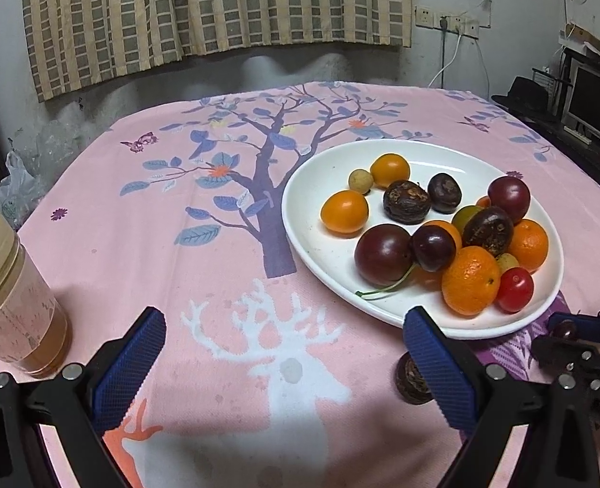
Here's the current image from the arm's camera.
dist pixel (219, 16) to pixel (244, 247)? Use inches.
32.2 inches.
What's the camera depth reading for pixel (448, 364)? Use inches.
3.1 inches.
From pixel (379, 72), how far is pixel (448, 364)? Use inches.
46.1 inches.
